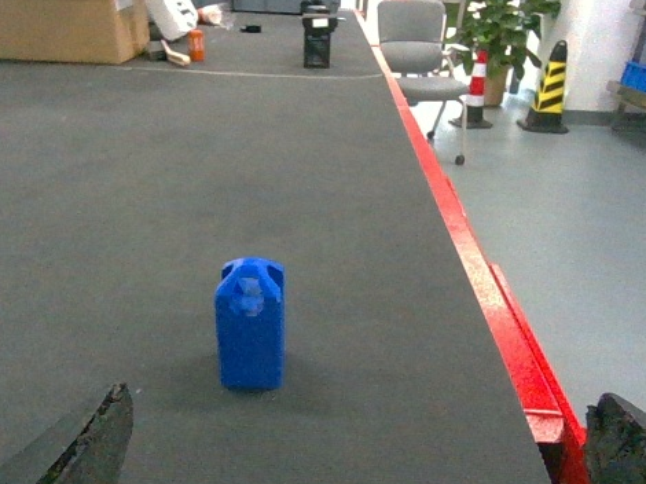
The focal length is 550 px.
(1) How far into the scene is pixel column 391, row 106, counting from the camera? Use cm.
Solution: ~120.2 cm
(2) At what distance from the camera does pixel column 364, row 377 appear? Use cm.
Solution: ~42.3 cm
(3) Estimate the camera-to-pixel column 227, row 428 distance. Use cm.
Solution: ~36.9 cm
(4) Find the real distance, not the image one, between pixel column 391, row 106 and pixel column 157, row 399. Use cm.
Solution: ~94.5 cm
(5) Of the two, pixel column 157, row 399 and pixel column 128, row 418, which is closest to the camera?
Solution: Pixel column 128, row 418
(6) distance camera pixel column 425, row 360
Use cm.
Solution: ~44.3 cm
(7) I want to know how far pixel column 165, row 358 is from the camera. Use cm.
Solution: ~43.2 cm
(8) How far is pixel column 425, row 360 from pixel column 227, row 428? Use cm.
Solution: ~16.9 cm
